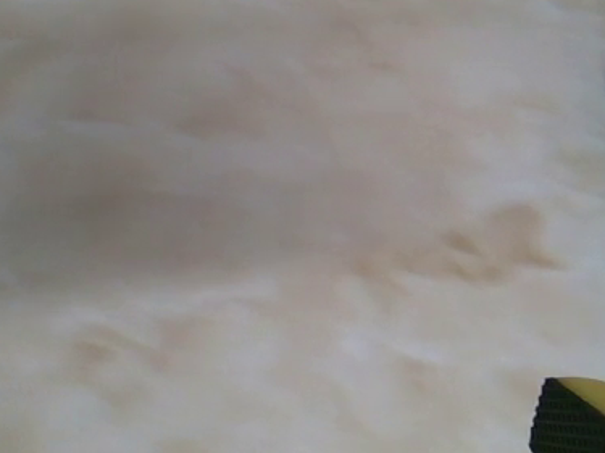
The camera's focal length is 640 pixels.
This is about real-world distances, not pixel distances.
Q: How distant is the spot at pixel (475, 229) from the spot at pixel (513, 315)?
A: About 1.3in
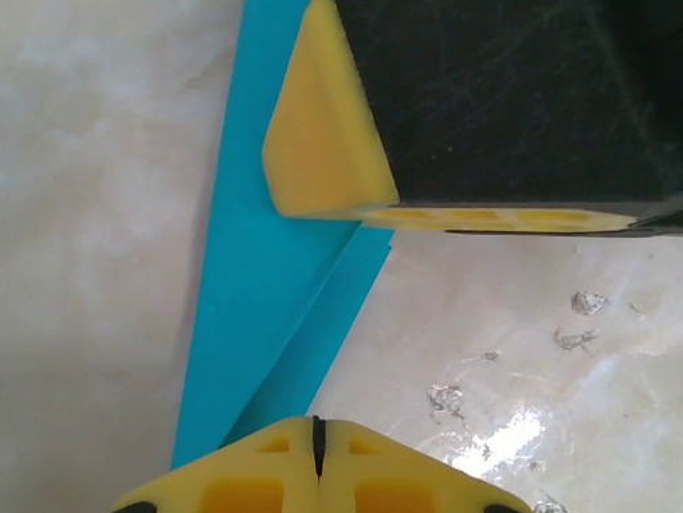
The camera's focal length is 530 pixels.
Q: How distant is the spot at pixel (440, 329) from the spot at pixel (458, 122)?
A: About 2.9in
